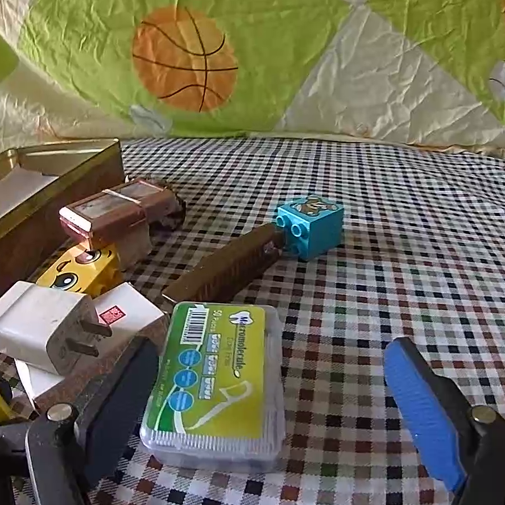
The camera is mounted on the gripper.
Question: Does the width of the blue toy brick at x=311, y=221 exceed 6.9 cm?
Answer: nope

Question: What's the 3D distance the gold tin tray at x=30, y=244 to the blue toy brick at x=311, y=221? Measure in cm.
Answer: 20.9 cm

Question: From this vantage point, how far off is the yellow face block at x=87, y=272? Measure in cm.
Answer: 17.6 cm

